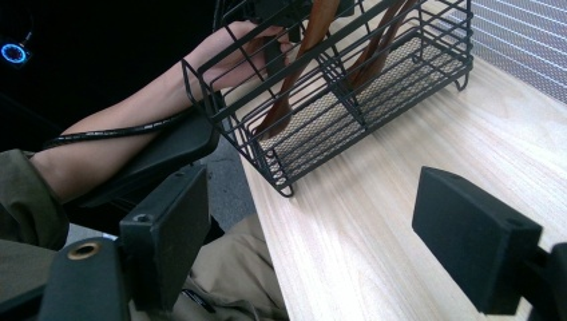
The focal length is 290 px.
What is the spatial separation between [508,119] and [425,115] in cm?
6.3

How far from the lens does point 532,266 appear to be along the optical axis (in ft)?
0.201

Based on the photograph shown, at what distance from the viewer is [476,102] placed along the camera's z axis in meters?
0.255

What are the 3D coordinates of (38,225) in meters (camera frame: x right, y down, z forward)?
(-0.298, 0.079, 0.351)

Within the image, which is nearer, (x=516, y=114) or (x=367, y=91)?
(x=516, y=114)

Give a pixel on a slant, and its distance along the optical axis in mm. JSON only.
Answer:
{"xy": [301, 60], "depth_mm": 187}

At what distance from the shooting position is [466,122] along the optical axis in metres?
0.250

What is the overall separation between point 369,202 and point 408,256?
0.175 ft

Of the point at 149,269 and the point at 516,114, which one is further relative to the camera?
the point at 516,114

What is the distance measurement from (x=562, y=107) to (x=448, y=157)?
86mm

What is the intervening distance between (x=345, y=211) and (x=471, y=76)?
174 millimetres

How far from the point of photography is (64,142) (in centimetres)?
36.7

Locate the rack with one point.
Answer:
[348, 100]

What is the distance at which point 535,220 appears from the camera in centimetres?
19.1

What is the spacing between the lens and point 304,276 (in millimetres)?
244

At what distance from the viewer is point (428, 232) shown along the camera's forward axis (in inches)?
3.61

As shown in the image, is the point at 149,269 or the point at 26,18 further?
the point at 26,18

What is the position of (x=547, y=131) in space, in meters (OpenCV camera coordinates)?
(0.198, -0.021, 0.216)

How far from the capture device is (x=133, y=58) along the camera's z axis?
3.414 ft
